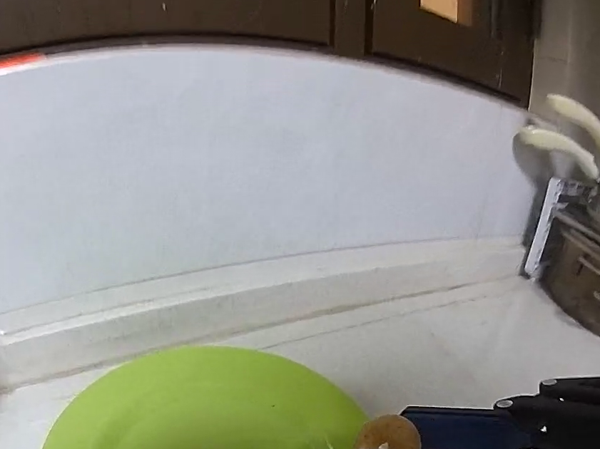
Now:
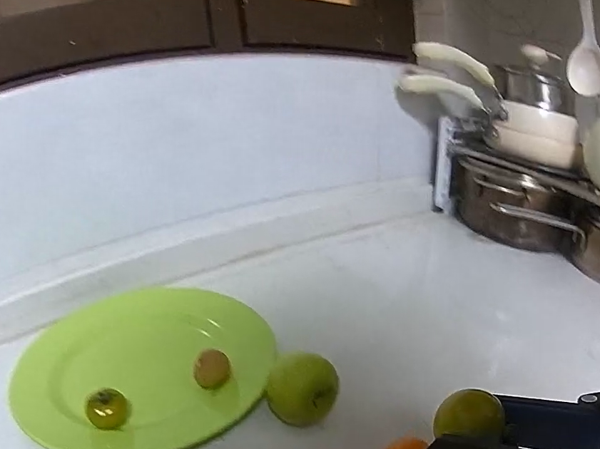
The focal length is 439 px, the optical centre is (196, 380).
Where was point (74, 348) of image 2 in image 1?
[123, 419]
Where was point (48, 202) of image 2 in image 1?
[106, 212]
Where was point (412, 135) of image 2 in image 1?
[517, 190]
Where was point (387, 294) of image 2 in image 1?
[489, 390]
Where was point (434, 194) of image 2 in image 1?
[525, 258]
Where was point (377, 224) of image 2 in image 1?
[467, 285]
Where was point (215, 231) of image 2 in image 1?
[304, 277]
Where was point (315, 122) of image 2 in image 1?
[432, 162]
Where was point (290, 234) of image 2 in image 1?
[383, 288]
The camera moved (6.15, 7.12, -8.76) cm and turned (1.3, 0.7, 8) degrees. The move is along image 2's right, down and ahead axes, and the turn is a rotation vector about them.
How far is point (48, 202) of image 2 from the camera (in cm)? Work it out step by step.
Match in image 1: (106, 212)
Lens distortion: too large to triangulate
Depth ≈ 39.5 cm
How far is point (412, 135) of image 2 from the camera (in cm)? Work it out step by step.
Match in image 1: (517, 190)
Lens distortion: too large to triangulate
Depth ≈ 54.1 cm
